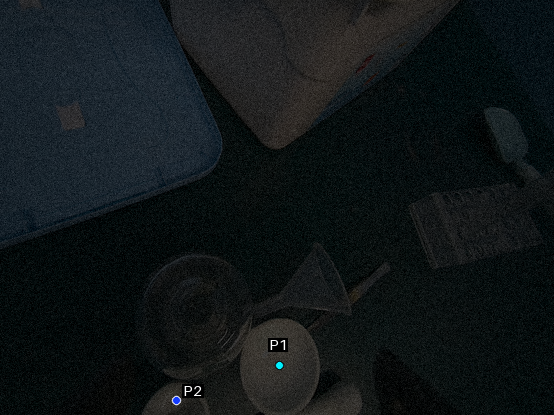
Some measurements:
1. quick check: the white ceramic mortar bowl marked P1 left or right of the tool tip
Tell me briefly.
right
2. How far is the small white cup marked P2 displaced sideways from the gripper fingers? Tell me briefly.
Should be 0.049 meters to the left.
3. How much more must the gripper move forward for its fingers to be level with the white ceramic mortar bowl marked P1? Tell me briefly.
That'd be 0.062 meters.
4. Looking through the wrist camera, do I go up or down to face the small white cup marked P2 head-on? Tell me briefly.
Down, in the image.
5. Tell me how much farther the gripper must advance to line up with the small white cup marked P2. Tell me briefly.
The small white cup marked P2 is 0.033 meters ahead.
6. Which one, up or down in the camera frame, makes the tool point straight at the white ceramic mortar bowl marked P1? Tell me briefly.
That's a move down.
